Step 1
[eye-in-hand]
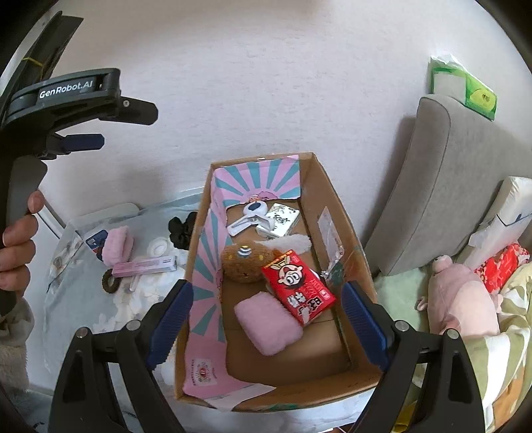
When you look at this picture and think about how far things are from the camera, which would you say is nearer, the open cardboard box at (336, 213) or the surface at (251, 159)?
the open cardboard box at (336, 213)
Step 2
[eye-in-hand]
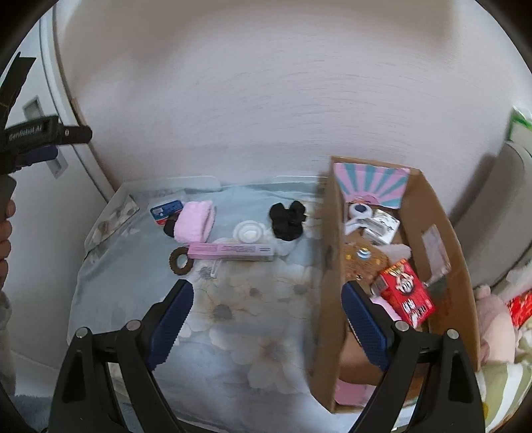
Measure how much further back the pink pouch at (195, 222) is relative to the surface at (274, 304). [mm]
around 57 millimetres
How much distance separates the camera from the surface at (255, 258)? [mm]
around 302 millimetres
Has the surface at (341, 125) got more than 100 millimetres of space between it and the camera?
yes
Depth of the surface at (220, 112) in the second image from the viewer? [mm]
around 287 millimetres
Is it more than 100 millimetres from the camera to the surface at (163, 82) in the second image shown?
yes
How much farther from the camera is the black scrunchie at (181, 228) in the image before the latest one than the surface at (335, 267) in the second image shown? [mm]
117 millimetres
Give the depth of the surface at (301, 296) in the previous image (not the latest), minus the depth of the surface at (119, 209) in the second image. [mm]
-192 millimetres
